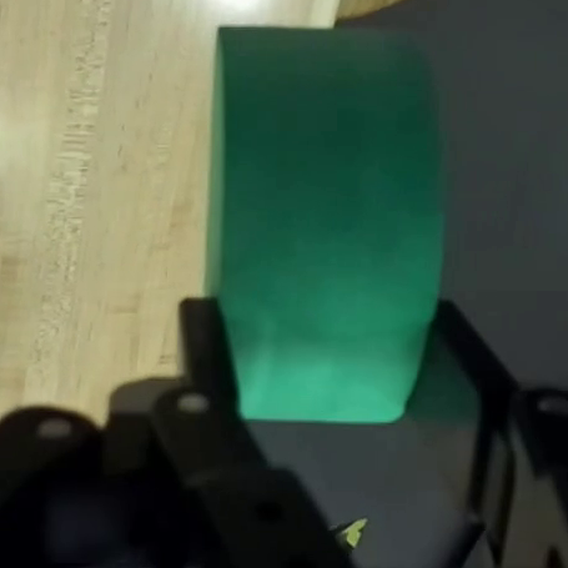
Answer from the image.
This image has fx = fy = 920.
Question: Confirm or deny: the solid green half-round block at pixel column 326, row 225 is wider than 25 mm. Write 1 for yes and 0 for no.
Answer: 1

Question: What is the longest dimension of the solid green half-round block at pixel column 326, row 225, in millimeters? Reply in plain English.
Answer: 78 mm.

